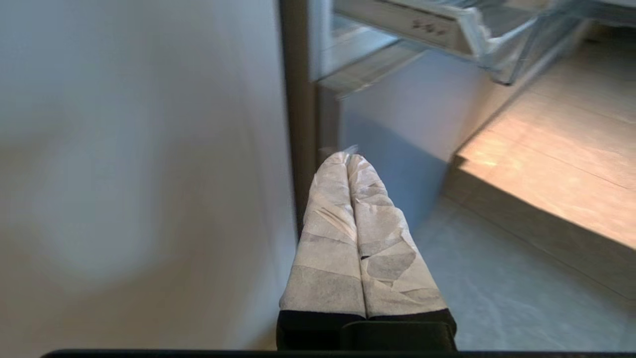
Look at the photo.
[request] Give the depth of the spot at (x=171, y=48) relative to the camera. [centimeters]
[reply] around 33.4 cm
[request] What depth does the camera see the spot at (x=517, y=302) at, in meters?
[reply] around 1.075 m
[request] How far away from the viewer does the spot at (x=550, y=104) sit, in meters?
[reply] around 1.856 m
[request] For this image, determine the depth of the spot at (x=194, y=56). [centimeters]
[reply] around 35.6 cm
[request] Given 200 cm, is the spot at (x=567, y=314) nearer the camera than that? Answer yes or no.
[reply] yes
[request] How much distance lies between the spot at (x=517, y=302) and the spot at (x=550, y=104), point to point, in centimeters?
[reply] around 133.7 cm
